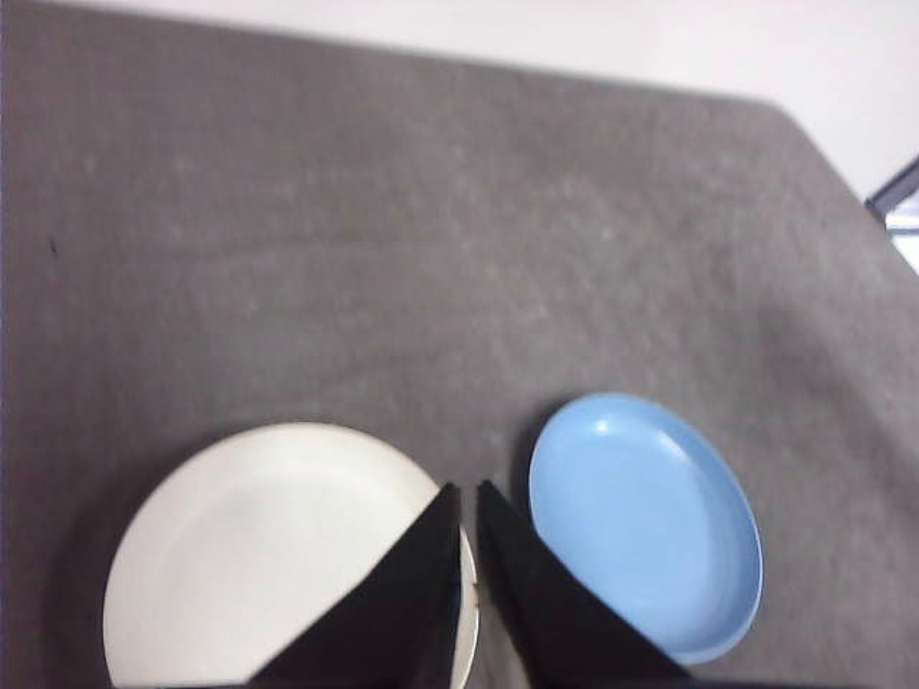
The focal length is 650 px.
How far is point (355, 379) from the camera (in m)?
0.48
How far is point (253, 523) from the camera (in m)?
0.40
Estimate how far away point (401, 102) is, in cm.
68.4
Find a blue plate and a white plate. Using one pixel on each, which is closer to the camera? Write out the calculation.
Blue plate: at (639, 505), depth: about 50.5 cm
White plate: at (266, 527), depth: about 39.9 cm
Depths: 39.9 < 50.5
Closer to the camera: white plate
